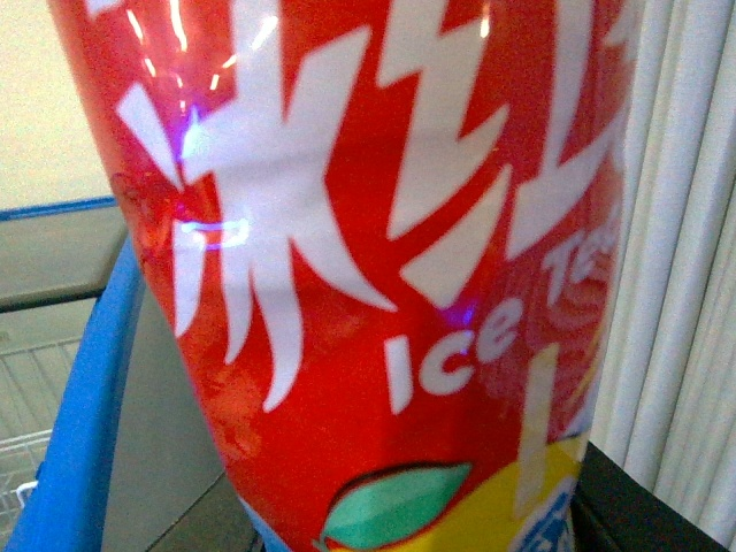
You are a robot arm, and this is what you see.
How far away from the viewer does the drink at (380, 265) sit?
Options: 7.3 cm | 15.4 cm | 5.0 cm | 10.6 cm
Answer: 5.0 cm
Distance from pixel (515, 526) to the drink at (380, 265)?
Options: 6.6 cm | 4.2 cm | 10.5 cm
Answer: 4.2 cm
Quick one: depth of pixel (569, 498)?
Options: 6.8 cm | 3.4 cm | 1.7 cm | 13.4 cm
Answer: 6.8 cm
